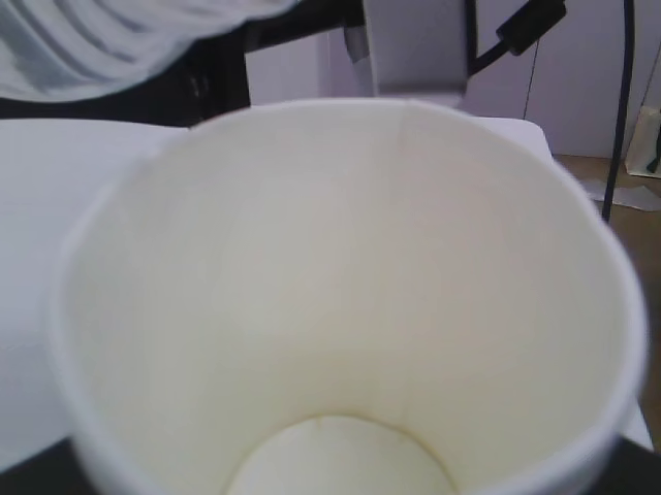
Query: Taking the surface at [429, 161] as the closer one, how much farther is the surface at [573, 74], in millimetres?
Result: 1504 millimeters
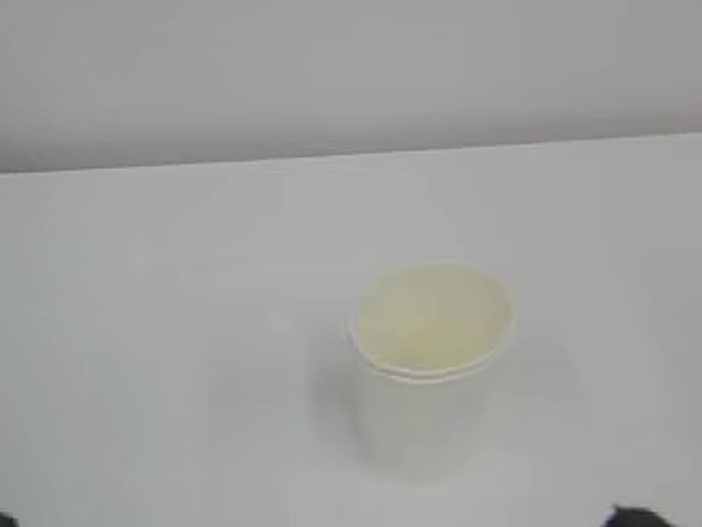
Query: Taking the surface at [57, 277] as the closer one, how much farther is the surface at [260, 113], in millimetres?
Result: 95 millimeters
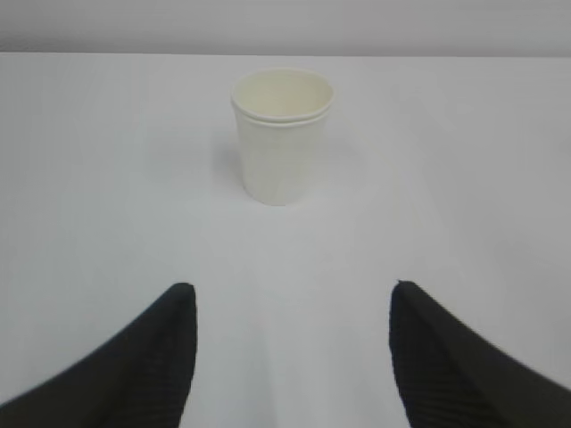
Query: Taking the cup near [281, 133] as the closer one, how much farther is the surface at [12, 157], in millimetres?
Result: 71 millimeters
